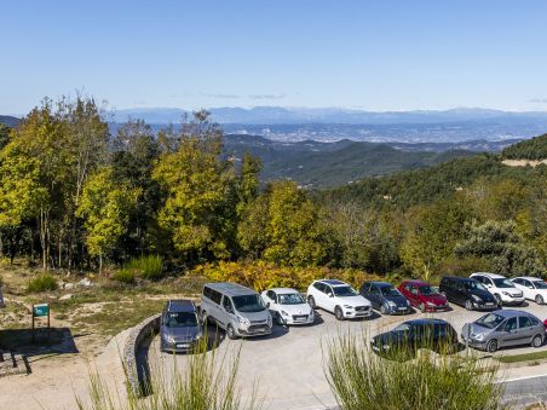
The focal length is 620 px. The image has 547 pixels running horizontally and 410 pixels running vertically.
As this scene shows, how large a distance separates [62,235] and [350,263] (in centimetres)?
2132

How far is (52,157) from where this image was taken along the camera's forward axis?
39.7 meters

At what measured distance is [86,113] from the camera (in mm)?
44275

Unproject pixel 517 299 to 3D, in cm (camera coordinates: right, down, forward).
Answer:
(1217, 473, 2967)

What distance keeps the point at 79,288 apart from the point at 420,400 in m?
25.0

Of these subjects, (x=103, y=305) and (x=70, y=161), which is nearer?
(x=103, y=305)

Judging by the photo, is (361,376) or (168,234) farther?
(168,234)

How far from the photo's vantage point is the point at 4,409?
16656 millimetres

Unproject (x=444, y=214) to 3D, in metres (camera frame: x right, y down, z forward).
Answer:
(13.51, 0.76, 47.61)

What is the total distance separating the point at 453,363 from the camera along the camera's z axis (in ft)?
33.0

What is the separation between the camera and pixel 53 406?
54.3 ft

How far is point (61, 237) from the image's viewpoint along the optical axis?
43.0 m

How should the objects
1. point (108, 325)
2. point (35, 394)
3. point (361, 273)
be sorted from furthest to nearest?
1. point (361, 273)
2. point (108, 325)
3. point (35, 394)

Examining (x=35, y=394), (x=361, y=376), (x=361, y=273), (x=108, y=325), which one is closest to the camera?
(x=361, y=376)

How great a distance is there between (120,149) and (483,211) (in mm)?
34570

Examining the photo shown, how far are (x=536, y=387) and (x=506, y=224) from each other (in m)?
26.3

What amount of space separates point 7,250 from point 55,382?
3220 centimetres

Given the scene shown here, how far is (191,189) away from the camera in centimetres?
4198

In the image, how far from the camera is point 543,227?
49712 mm

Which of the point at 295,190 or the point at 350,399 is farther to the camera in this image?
the point at 295,190

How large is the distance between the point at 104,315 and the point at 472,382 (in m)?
19.4

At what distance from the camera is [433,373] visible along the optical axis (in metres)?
10.1

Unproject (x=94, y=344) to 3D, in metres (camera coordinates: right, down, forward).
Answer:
(-6.14, 4.85, 22.45)
